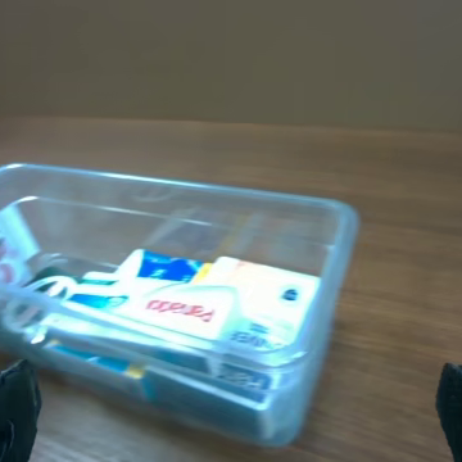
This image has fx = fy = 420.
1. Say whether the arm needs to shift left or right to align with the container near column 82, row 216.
left
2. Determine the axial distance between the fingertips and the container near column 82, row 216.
Something like 11.2 inches.
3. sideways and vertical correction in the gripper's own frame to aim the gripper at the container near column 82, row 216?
Shift 6.2 inches to the left and 3.1 inches down.
